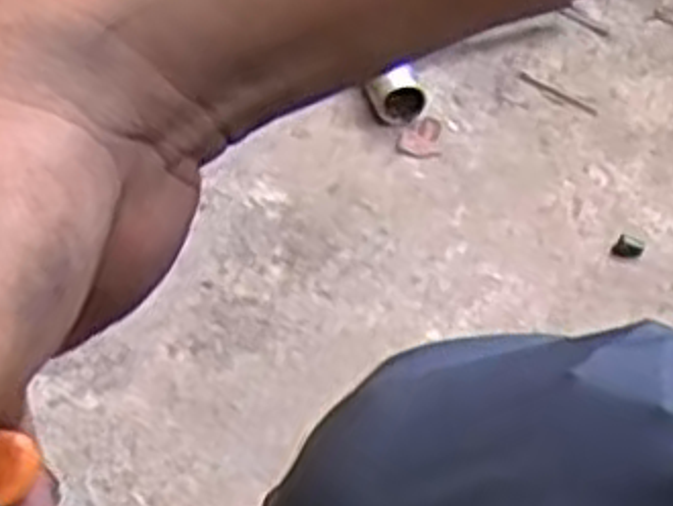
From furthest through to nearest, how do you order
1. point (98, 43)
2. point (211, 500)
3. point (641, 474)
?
1. point (211, 500)
2. point (641, 474)
3. point (98, 43)

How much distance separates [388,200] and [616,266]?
0.605ft

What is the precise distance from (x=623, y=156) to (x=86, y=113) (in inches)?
34.38

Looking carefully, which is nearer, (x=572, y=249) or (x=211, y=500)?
(x=211, y=500)

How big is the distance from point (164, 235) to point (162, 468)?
0.630m

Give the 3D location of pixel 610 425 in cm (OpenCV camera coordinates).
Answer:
(7.9, 5.0, 36.2)

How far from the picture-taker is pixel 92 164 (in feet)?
0.630

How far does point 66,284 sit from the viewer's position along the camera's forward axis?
0.187 meters

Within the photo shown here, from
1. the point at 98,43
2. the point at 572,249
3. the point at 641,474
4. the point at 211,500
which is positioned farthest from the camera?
the point at 572,249

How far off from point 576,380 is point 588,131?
27.01 inches

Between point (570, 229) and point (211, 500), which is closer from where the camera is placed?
point (211, 500)

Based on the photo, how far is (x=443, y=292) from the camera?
3.006 ft

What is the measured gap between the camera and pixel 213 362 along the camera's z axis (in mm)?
887

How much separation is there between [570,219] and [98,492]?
40.7 centimetres

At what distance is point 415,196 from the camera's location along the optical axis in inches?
38.83

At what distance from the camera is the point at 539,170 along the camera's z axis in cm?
101.0

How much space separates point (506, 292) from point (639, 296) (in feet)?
0.323

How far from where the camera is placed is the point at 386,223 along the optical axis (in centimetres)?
97.7

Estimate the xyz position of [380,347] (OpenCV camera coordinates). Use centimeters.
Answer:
(3.1, 6.7, 88.7)

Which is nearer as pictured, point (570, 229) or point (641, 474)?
point (641, 474)

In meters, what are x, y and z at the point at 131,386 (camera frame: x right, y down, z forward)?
(-0.141, 0.092, 0.877)

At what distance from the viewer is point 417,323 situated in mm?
898

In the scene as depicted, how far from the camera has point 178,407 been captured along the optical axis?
0.860 meters
